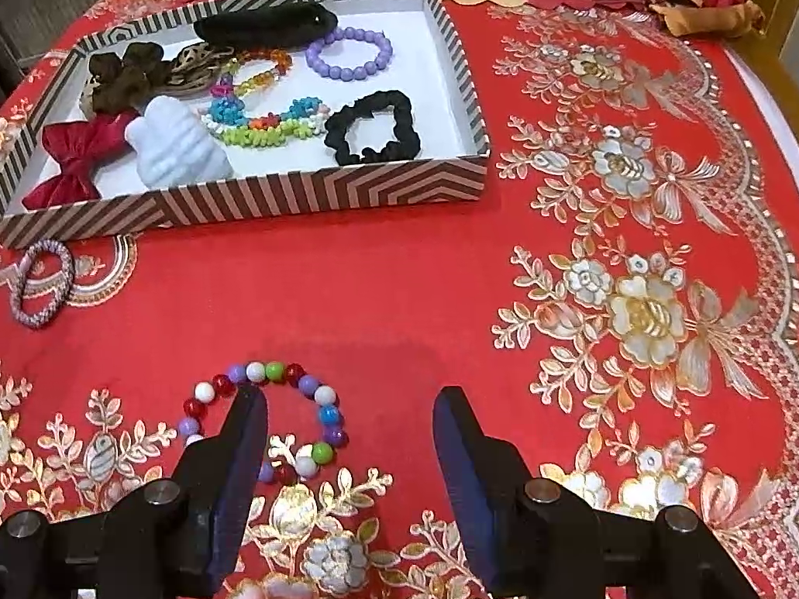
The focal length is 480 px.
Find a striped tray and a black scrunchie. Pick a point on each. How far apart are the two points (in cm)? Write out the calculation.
Striped tray: at (456, 179), depth ≈ 24.1 cm
Black scrunchie: at (339, 119), depth ≈ 28.0 cm
Gap in the image plane ≈ 7.6 cm
Depth gap = 28.0 - 24.1 = 3.9 cm
Total distance = sqrt(gap in the image plane^2 + depth gap^2) = sqrt(7.6^2 + 3.9^2) = 8.5 cm
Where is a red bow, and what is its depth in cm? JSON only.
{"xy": [81, 147], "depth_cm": 29.6}
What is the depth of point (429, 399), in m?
0.209
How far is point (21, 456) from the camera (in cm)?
21.0
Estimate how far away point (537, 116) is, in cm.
29.3
